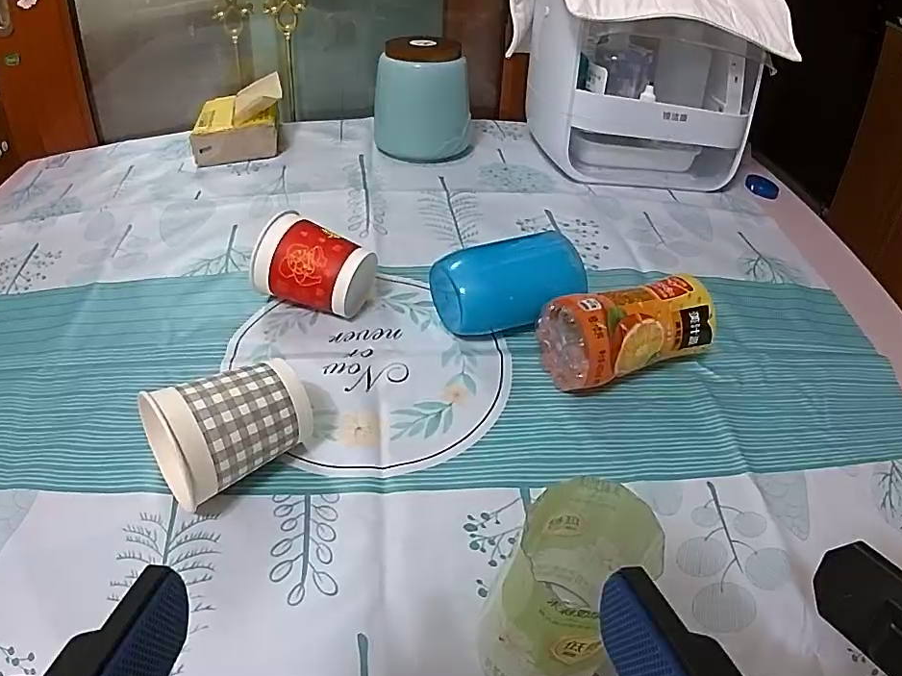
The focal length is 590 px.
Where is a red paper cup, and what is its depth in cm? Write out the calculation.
Location: (312, 263)
Opposite edges: (298, 306), (330, 230)
Span in pixels = sqrt((330 - 298)^2 + (306 - 230)^2) = 82 px
Real span ≈ 6.1 cm
Depth = focal length * real span / span in pixels = 590 * 6.1 / 82 = 43.9 cm
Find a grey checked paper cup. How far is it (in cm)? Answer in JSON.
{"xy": [225, 432], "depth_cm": 30.2}
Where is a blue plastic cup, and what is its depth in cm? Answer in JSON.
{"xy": [507, 283], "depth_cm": 39.8}
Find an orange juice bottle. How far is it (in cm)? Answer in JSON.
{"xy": [627, 331], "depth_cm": 35.9}
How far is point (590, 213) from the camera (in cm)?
56.3
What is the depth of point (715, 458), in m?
0.355
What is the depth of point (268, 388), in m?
0.322
